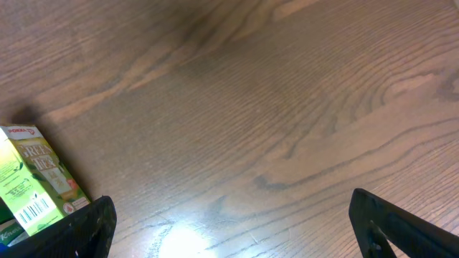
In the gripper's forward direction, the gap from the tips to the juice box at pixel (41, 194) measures 11 centimeters.
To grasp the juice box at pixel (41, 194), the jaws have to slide left.
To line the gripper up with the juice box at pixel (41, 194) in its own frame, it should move 19 centimeters left and 9 centimeters down.
